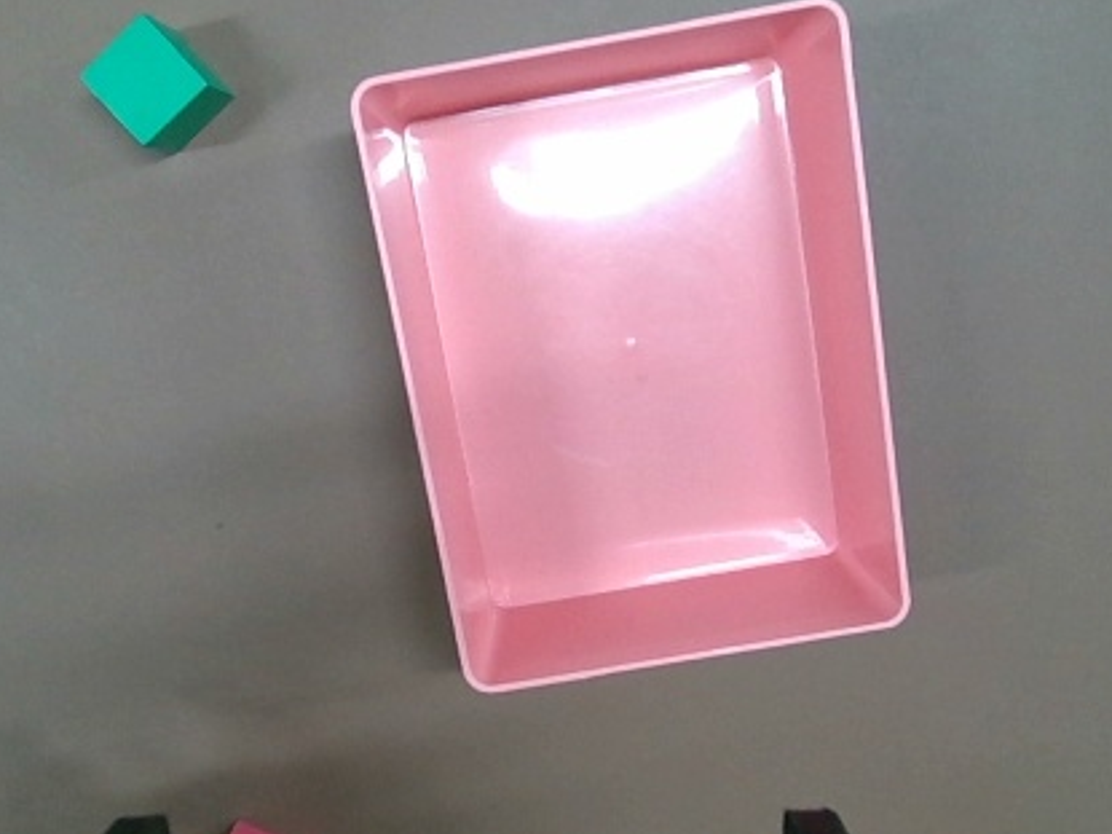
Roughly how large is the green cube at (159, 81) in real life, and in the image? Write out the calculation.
Real span ≈ 5.4 cm
Edges: (119, 122), (191, 50)
Apparent span = √((191 − 119)² + (122 − 50)²) = 102 px
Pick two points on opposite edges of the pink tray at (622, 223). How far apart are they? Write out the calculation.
Real span ≈ 32.2 cm
Edges: (595, 42), (698, 655)
Apparent span = √((698 − 595)² + (655 − 42)²) = 622 px
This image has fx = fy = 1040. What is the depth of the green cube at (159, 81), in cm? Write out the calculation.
Distance from the camera = focal length × real span ÷ apparent span = 1040 × 5.4 ÷ 102 = 55.1 cm
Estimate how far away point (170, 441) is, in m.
0.631
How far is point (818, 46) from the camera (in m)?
0.519
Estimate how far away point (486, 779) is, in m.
0.676
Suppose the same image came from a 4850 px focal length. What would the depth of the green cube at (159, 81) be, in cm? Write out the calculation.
Distance from the camera = focal length × real span ÷ apparent span = 4850 × 5.4 ÷ 102 = 256.8 cm
